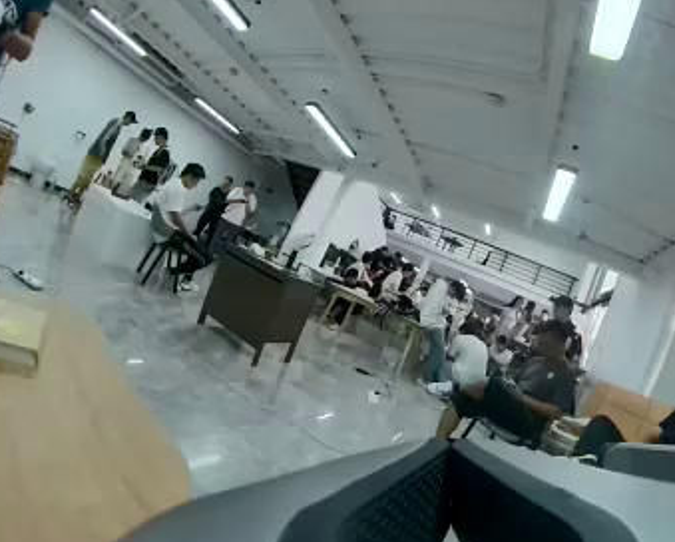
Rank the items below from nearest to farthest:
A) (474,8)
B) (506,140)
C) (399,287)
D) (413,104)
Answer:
(474,8)
(506,140)
(413,104)
(399,287)

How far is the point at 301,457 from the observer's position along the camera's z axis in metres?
1.45

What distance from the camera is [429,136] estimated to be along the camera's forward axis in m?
3.47

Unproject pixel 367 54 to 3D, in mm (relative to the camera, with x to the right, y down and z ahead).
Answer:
(151, -2088, 2654)

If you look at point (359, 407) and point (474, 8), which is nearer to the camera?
point (474, 8)

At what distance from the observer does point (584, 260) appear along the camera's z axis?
337.9 cm

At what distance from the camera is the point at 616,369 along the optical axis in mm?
2667

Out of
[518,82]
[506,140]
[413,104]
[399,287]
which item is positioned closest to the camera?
[518,82]

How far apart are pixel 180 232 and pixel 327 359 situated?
1.95 meters

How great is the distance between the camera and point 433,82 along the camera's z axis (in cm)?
250.3

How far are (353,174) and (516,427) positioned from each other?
4.43 meters

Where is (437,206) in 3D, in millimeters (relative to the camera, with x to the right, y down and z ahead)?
(1484, -1026, 4456)

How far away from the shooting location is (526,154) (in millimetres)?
2608

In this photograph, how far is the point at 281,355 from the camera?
2.79 m

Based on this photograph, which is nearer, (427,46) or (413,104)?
(427,46)

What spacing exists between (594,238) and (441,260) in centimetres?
235.9

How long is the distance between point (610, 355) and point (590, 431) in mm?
2905

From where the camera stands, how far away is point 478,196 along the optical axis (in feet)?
13.72

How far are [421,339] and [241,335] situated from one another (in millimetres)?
2156

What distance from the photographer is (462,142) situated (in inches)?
124.46

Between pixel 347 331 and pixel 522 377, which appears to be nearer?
pixel 522 377

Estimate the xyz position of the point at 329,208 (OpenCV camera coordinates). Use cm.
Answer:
(-15.3, -104.6, 520.0)

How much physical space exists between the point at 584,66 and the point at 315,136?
4256 millimetres
